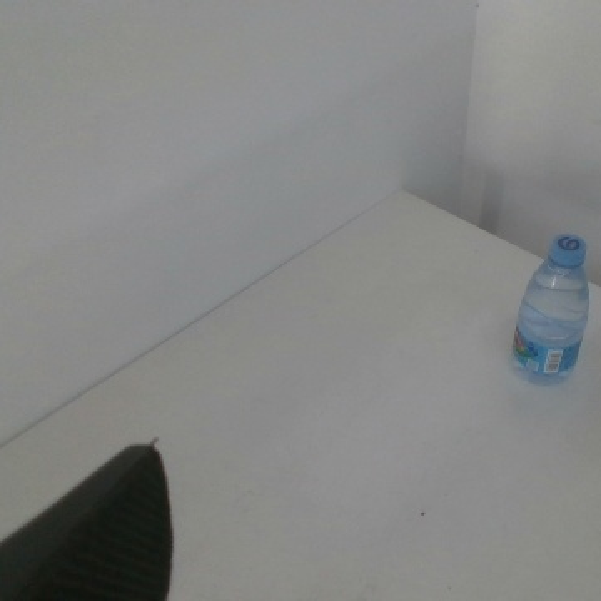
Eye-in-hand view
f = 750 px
Do you know how wide the bottle is? Answer in mm.
roughly 60 mm

How far back from the lens is the bottle? Answer in mm.
roughly 669 mm

